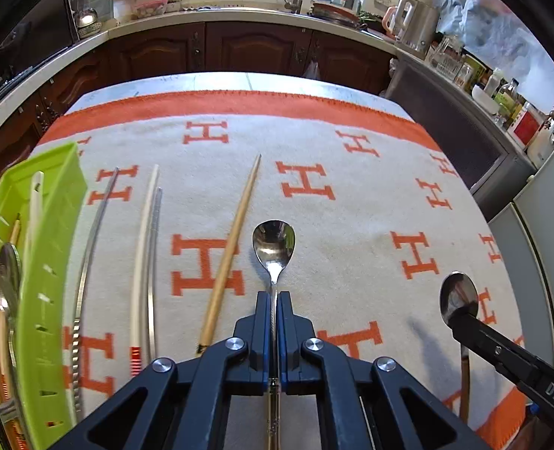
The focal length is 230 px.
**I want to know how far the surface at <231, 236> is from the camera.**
Roughly 158 millimetres.

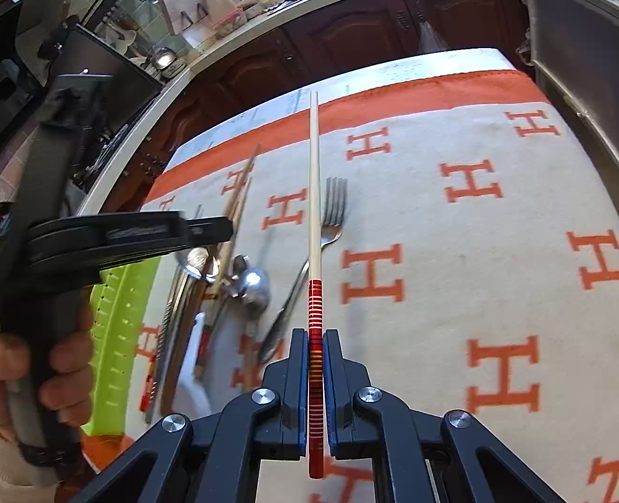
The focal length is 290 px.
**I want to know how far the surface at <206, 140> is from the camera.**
Roughly 522 millimetres.

